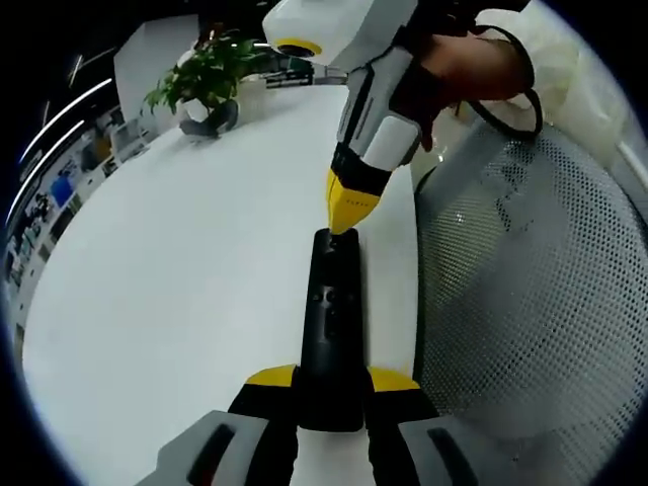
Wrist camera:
Distance from camera to the black remote control @ <331, 324> minus distance to point <257, 383>: what is it (centimetres)? Round it.
Answer:
4cm
Tell me the distance between the camera and the counter @ <182, 263>. I need it in centimetres. Round it.
Answer:
18cm
How far is the counter @ <182, 263> from the black remote control @ <331, 324> (centimetres)? Round it.
Answer:
17cm
From the camera, how far is point <363, 258> (centimetres)? Round it.
Answer:
18cm
What is the Euclidean distance between point <500, 328> and point <188, 109> (centimetres)? Round it.
Answer:
78cm
What is the range offset of point <399, 298> behind point <500, 328> (centimetres)? Round it.
Answer:
6cm
Let me know the depth of point <331, 140>. I need it in centimetres. Round it.
Answer:
35cm
